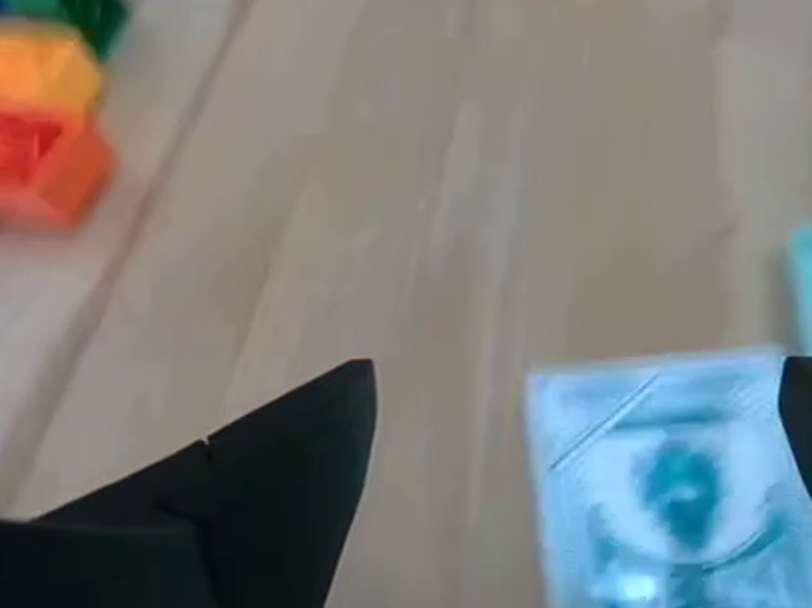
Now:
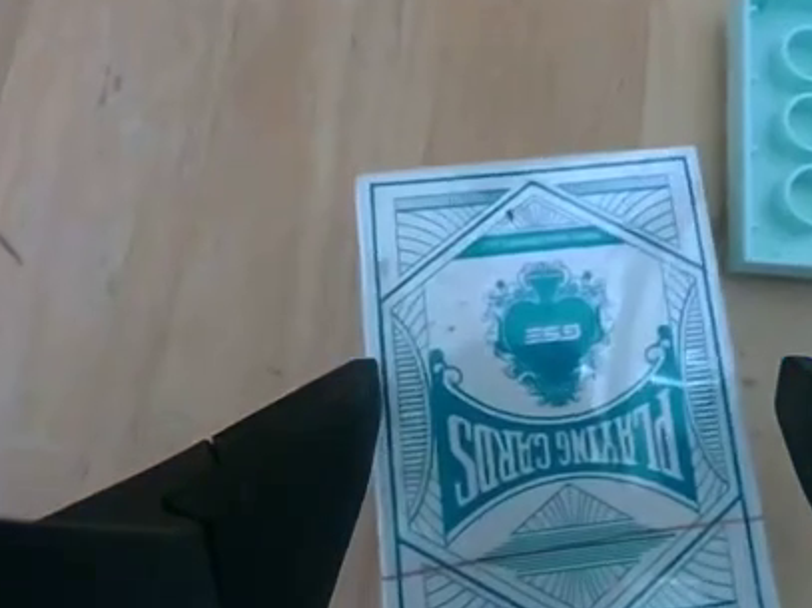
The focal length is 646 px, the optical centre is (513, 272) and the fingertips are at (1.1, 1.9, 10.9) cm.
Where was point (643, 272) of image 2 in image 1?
[747, 441]
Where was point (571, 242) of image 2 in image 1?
[692, 419]
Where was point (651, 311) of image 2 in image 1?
[754, 472]
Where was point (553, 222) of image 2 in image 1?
[677, 404]
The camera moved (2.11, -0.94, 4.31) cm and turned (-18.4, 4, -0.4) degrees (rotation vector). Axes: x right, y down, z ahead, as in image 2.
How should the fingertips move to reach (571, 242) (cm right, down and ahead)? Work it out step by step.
In image 1: (692, 419)
Lens distortion: small
Without the rotation = (692, 419) rotated by (18.4, -4, 0.4) degrees = (641, 209)
Parallax in x = 641 - 571 = 70 px
Pixels from centre = 641 - 513 = 128 px
Depth = (focal length * move right - pixels from centre * move ahead) / parallax = (646 * 2.11 - 128 * 4.31) / 70 = (1363.06 - 551.68) / 70 = 811.38 / 70 = 11.6 cm
Right of the camera = (x - centre x) * depth / focal length = (571 - 513) * 11.6 / 646 = 1.0 cm
Down from the camera = (y - centre y) * depth / focal length = (242 - 272) * 11.6 / 646 = -0.5 cm
From the fingertips = (right, down, depth) - fingertips = (1.0, -0.5, 11.6) - (1.1, 1.9, 10.9) = (-0.1, -2.4, 0.7) cm
Between the fingers? no
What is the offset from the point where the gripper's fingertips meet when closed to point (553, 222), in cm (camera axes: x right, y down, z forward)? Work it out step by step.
In image 1: (677, 404)
Lens distortion: small
Without the rotation = (677, 404) rotated by (18.4, -4, 0.4) degrees = (627, 195)
Parallax in x = 627 - 553 = 74 px
Pixels from centre = 627 - 513 = 114 px
Depth = (focal length * move right - pixels from centre * move ahead) / parallax = (646 * 2.11 - 114 * 4.31) / 74 = (1363.06 - 491.34) / 74 = 871.72 / 74 = 11.8 cm
Right of the camera = (x - centre x) * depth / focal length = (553 - 513) * 11.8 / 646 = 0.7 cm
Down from the camera = (y - centre y) * depth / focal length = (222 - 272) * 11.8 / 646 = -0.9 cm
From the fingertips = (right, down, depth) - fingertips = (0.7, -0.9, 11.8) - (1.1, 1.9, 10.9) = (-0.4, -2.8, 0.9) cm
Between the fingers? no
